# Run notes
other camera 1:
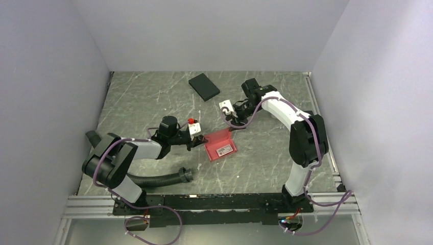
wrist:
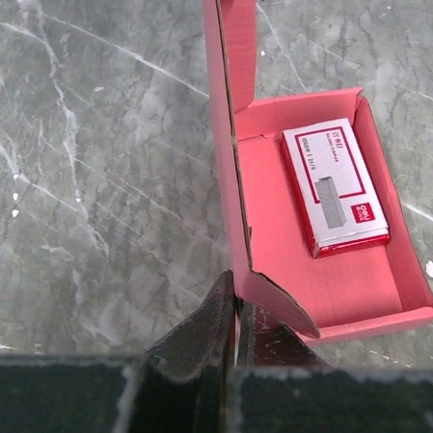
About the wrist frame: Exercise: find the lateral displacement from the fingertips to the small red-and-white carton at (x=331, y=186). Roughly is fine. right by 41 mm
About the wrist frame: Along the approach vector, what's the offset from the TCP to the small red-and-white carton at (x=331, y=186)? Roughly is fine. 72 mm
